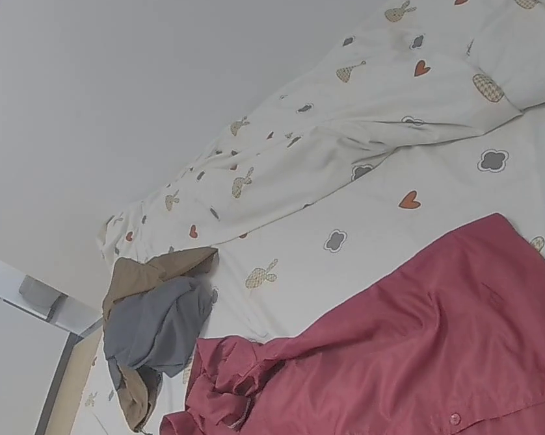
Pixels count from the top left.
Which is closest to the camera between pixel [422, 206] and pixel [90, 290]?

pixel [422, 206]

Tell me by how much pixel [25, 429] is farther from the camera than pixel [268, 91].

93.6 cm

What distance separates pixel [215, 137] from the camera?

125.9 cm

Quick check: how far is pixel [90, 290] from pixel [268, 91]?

171.3 cm

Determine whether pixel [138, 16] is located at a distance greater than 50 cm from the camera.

yes

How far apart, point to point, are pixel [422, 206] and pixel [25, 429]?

337.5 cm

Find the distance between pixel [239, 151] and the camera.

104.2 cm

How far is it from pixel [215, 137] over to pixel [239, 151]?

26.0 cm

